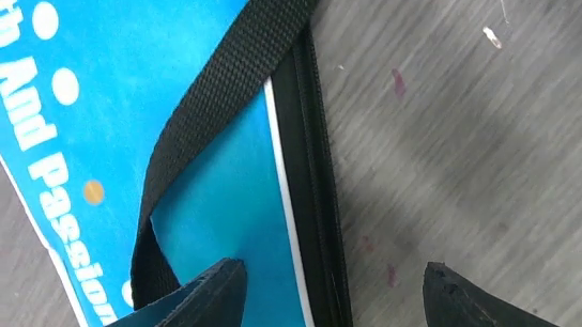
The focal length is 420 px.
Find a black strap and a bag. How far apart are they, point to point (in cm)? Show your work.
Black strap: at (270, 22), depth ≈ 13.5 cm
Bag: at (93, 81), depth ≈ 14.4 cm
Difference across the image ≈ 6.5 cm
Depth difference = 14.4 - 13.5 = 0.9 cm
Distance = √(difference across the image² + depth difference²) = √(6.5² + 0.9²) = 6.6 cm
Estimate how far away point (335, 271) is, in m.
0.156
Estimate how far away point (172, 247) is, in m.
0.147
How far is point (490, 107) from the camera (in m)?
0.148
